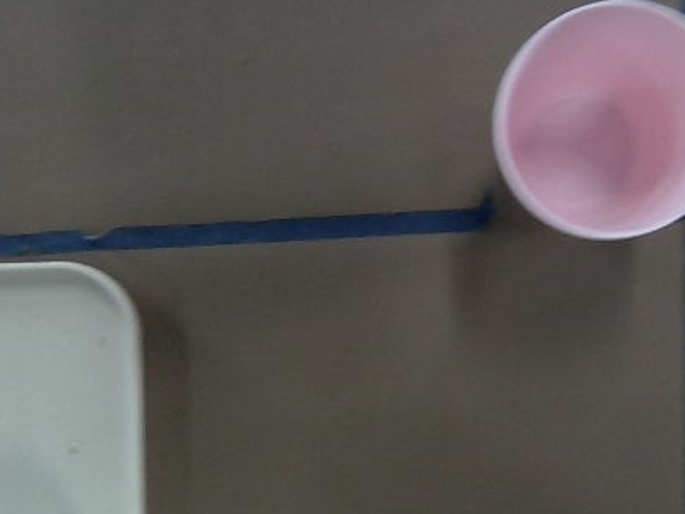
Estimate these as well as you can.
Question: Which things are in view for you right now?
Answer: I can see a pink cup, a strip of blue tape and the corner of a pale tray-like object.

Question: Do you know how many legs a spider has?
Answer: A spider has eight legs.

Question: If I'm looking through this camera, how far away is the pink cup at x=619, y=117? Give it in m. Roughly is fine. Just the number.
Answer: 0.32

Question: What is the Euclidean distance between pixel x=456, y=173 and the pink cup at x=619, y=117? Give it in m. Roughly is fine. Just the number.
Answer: 0.07

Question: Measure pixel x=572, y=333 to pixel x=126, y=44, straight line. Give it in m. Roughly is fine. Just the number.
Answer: 0.23

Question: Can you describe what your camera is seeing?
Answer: I'm looking down at a brownish-grey surface with a strip of blue tape across it, a pink cup at the upper right and part of a pale tray-like object at the lower left.

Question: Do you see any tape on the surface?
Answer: Yes, there is a strip of tape on the surface.

